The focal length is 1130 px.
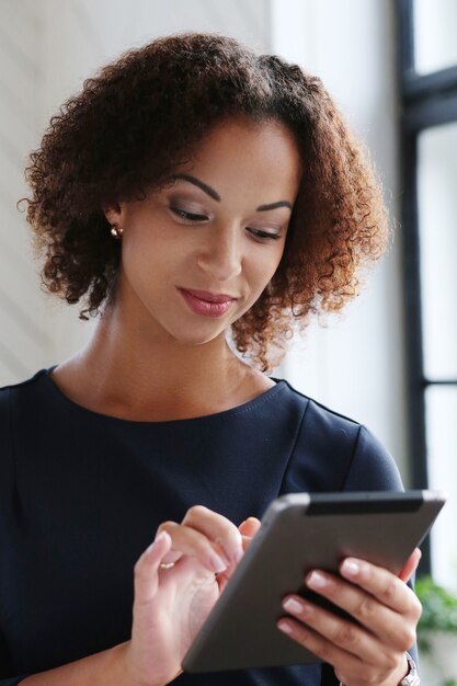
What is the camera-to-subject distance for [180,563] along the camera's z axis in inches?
46.2

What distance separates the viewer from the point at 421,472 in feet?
9.74

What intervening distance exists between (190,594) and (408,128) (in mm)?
2017

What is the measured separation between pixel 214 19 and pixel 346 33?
1.13 ft

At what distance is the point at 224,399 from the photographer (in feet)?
5.04

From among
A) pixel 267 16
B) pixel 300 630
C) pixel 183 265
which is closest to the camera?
pixel 300 630

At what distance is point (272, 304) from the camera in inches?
65.7

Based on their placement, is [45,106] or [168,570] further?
[45,106]

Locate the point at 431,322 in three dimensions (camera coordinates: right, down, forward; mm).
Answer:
(535, -54, 2990)

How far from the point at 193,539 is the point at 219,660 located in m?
0.14

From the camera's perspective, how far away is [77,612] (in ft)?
4.49

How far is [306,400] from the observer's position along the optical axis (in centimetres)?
156

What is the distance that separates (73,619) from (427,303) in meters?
1.82

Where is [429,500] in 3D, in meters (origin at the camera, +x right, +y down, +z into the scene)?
(0.19, 0.15, 1.07)

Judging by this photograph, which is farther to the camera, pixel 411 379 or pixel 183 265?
pixel 411 379

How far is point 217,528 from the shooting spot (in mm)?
1137

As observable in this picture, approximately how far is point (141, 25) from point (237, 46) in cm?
172

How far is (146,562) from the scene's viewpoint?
3.59ft

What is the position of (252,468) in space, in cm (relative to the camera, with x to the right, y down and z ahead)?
(3, 16, 147)

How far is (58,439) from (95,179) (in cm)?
34

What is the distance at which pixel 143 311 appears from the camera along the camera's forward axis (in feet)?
4.85

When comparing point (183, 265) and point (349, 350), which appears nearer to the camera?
point (183, 265)

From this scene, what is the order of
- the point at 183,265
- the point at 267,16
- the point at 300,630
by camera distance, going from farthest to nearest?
the point at 267,16
the point at 183,265
the point at 300,630
